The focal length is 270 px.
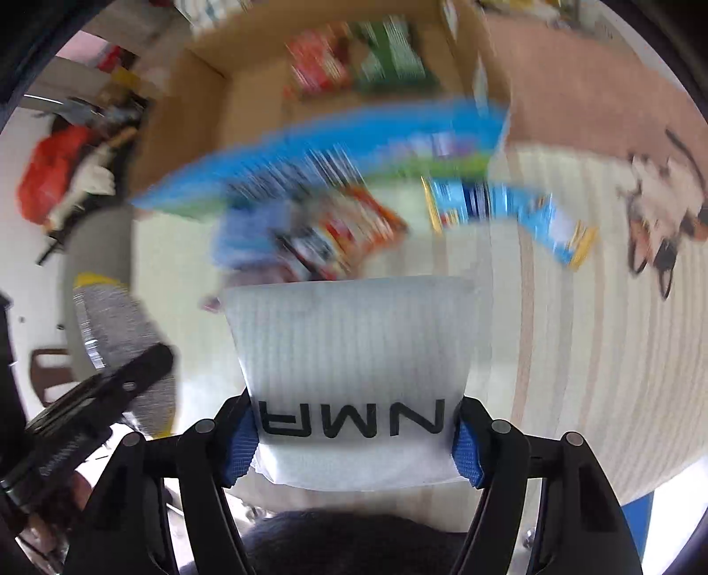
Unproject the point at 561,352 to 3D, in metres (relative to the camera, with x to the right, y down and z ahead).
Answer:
(0.225, 0.057, 0.225)

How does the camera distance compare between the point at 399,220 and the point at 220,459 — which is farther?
the point at 399,220

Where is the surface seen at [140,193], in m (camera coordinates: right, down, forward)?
(-0.262, -0.131, 0.242)

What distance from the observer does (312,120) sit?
286mm

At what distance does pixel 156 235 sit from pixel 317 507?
1.721ft

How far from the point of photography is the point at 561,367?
0.225 metres

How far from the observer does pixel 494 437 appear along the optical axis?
2.74 inches

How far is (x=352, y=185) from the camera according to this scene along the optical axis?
0.900 feet

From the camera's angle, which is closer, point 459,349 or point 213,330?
point 459,349

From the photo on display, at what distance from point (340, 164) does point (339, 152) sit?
0.063ft

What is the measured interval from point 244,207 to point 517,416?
15.62 inches

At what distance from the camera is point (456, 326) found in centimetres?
9.5

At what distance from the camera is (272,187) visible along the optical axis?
0.878ft

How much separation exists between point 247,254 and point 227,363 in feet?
0.533

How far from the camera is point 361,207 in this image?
281 millimetres

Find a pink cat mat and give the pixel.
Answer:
[598,97]

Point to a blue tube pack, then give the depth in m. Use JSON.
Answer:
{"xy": [522, 212], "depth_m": 0.232}

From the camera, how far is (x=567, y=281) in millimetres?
221

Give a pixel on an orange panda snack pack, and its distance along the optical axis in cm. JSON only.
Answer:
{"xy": [354, 230], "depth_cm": 28.4}
